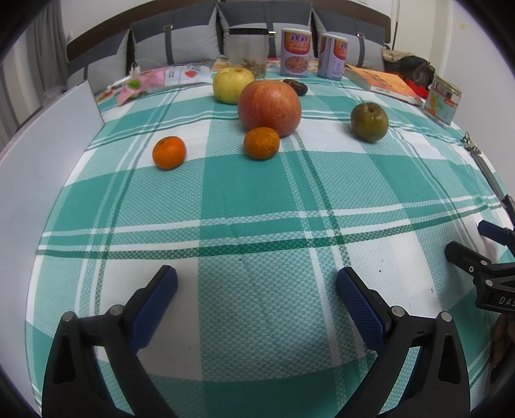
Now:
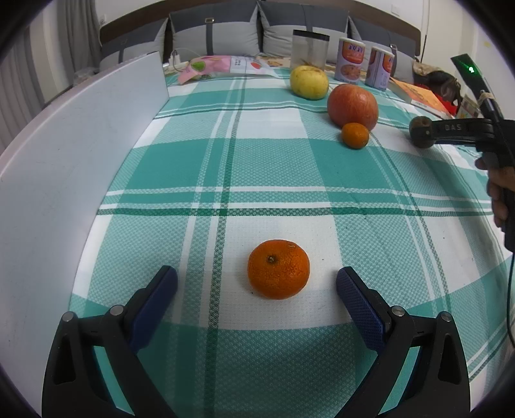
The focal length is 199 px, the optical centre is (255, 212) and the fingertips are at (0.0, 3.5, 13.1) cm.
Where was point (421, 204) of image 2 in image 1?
[348, 225]
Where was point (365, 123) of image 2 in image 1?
[278, 125]
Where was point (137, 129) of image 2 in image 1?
[68, 166]
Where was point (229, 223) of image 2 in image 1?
[107, 267]
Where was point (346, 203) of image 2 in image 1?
[219, 239]
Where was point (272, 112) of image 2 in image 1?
[182, 129]
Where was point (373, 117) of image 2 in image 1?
[290, 115]
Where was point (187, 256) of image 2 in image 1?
[79, 296]
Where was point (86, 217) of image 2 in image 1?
[27, 258]
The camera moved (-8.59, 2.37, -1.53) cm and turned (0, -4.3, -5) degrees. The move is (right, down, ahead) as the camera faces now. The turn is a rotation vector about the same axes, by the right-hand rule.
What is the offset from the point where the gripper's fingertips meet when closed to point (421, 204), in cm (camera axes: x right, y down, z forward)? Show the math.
Same point in image 1: (348, 225)
Lens distortion: too large to triangulate
Estimated depth ≈ 14.3 cm
Right of the camera ≈ 16.2 cm
Down from the camera ≈ -0.8 cm
From the fingertips = (right, down, depth) − fingertips = (16.2, -0.8, 14.3) − (0.0, 3.5, 13.1) = (16.2, -4.3, 1.2) cm
Is that point where the fingertips would close? no
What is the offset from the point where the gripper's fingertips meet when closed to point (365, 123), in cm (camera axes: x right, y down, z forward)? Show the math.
Same point in image 1: (278, 125)
Lens distortion: too large to triangulate
Estimated depth ≈ 19.0 cm
Right of the camera ≈ 12.9 cm
Down from the camera ≈ -10.4 cm
From the fingertips = (right, down, depth) − fingertips = (12.9, -10.4, 19.0) − (0.0, 3.5, 13.1) = (12.9, -13.9, 5.9) cm
Is that point where the fingertips would close? no
